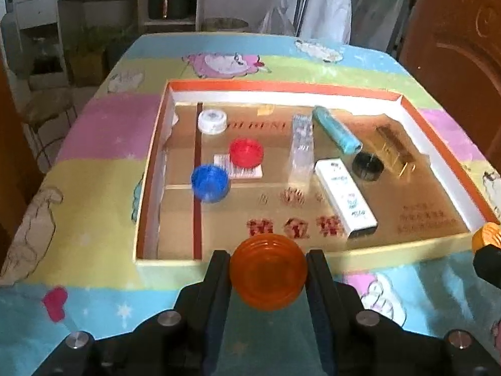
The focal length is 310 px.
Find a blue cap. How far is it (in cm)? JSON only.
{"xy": [210, 180], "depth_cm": 24.2}
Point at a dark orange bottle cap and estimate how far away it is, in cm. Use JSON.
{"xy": [268, 267], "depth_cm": 11.4}
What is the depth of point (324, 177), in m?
0.263
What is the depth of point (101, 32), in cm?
154.3
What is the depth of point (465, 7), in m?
0.661
